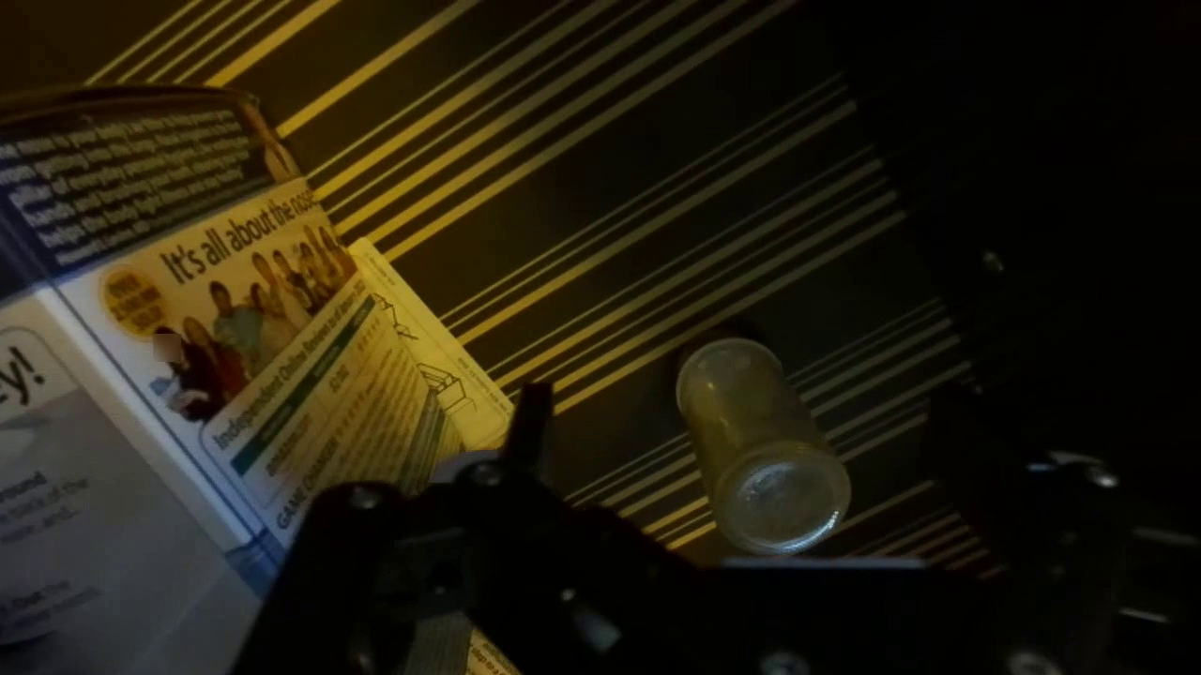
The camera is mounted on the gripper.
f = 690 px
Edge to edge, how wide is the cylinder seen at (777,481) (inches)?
1.6 inches
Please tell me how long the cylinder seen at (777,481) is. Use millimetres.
86 millimetres
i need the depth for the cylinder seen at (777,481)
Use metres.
0.218 metres
